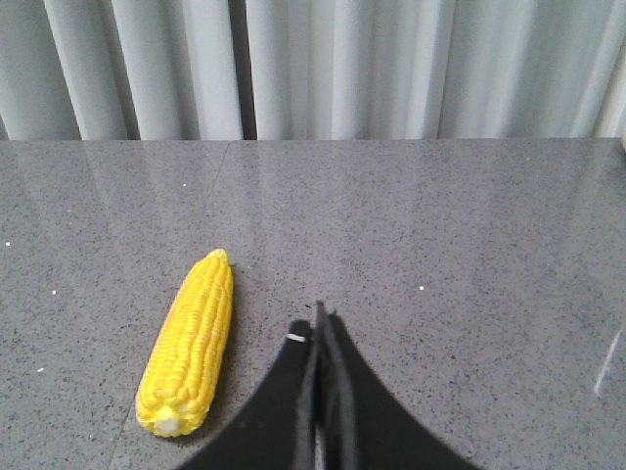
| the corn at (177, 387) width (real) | 2 inches. |
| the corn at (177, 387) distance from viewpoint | 12 inches. |
